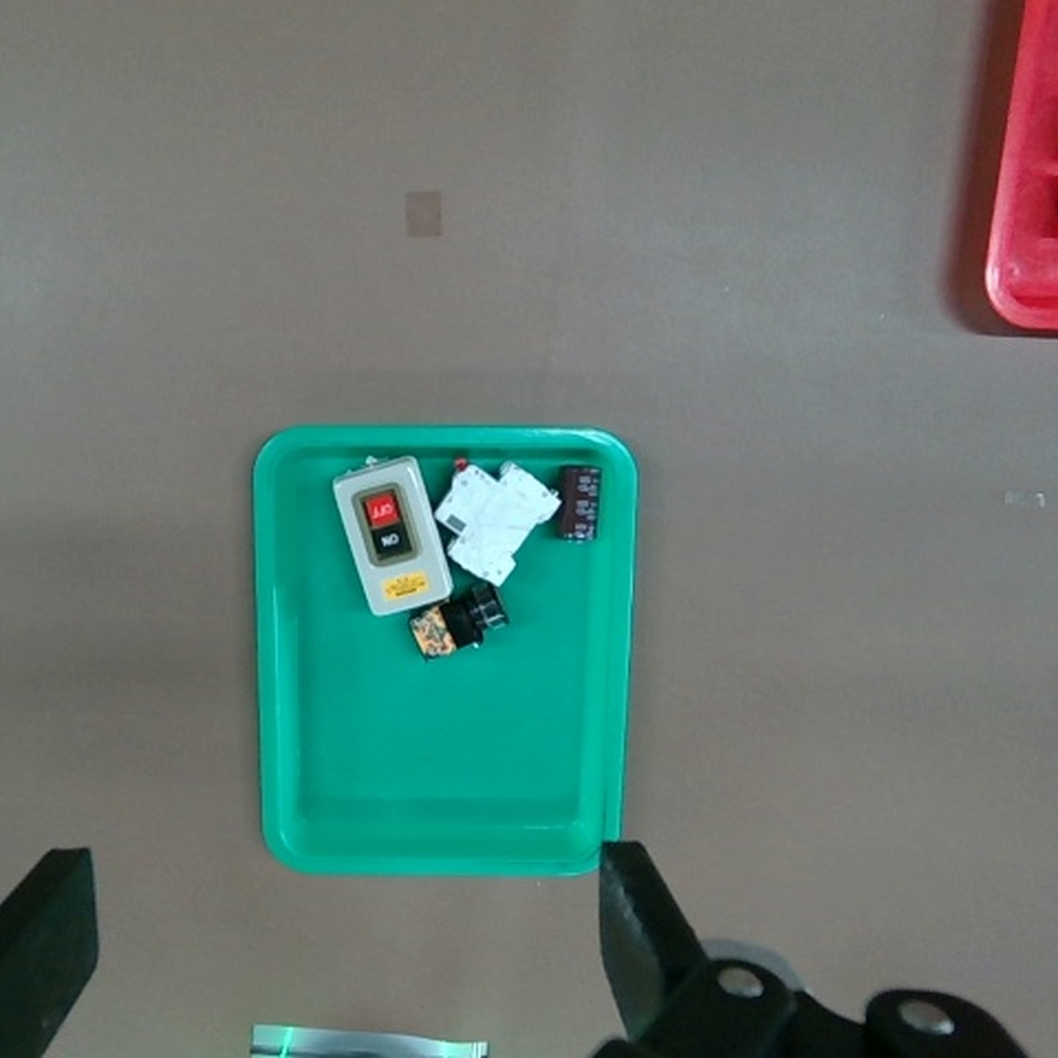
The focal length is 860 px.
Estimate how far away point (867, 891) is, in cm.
66.8
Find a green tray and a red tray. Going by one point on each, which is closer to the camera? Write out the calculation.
Green tray: pixel (474, 761), depth ≈ 65.0 cm
Red tray: pixel (1043, 265), depth ≈ 58.4 cm
Compare the depths: 58.4 < 65.0
Answer: red tray
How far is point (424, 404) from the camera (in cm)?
60.4
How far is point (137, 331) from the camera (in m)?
0.597
